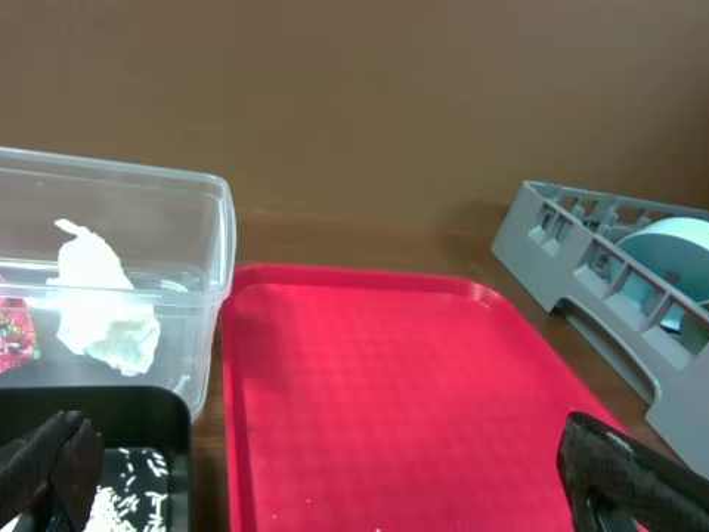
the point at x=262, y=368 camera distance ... 358 millimeters
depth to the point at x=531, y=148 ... 677 millimeters
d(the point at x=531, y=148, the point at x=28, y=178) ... 599 millimeters
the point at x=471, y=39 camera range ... 580 millimeters
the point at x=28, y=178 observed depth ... 359 millimeters
